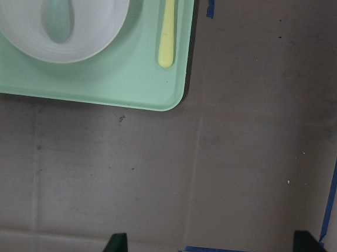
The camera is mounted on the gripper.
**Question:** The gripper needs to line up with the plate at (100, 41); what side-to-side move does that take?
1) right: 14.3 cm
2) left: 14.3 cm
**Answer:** 2) left: 14.3 cm

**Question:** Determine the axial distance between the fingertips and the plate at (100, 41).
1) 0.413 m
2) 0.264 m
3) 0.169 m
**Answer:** 2) 0.264 m

